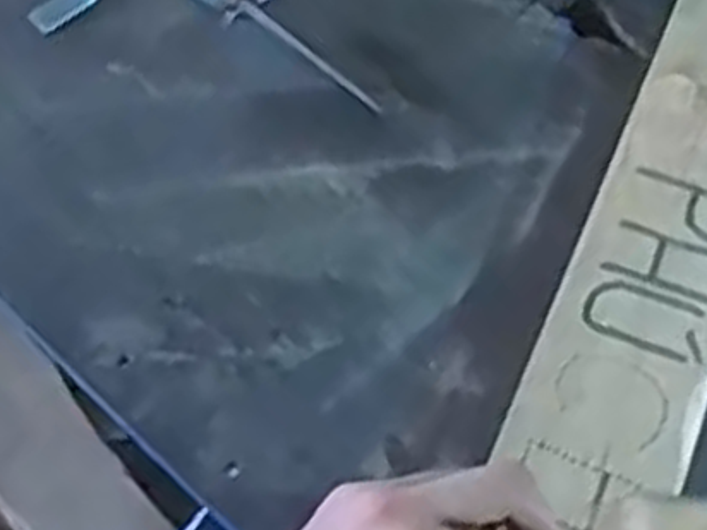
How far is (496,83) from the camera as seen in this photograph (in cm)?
62.9

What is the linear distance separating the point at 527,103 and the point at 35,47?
25.5cm

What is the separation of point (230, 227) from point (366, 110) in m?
0.097

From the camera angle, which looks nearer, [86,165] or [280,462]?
[280,462]

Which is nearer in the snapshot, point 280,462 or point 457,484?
point 457,484

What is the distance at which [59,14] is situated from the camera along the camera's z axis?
62.4cm

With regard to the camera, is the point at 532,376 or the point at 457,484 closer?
the point at 457,484

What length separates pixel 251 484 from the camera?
0.520 metres

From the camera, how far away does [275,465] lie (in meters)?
0.524

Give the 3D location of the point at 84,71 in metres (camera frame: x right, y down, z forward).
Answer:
(-0.139, -0.100, 0.613)

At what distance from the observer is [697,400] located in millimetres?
513

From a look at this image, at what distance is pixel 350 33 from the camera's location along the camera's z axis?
2.085ft

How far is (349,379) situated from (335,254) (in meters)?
0.064

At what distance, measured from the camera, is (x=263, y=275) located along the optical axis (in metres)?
0.561

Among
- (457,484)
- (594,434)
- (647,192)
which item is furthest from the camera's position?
(647,192)

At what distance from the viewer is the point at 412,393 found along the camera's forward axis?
54.0 centimetres

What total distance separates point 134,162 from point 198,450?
15.1 centimetres

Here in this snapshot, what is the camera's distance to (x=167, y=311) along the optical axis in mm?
550

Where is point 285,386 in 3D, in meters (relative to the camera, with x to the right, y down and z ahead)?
(-0.031, 0.054, 0.539)

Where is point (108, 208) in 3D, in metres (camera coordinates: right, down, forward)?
(-0.118, -0.027, 0.576)

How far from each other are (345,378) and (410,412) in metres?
0.032

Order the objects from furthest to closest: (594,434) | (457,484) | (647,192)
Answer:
(647,192)
(594,434)
(457,484)

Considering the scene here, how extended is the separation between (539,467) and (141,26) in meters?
0.311
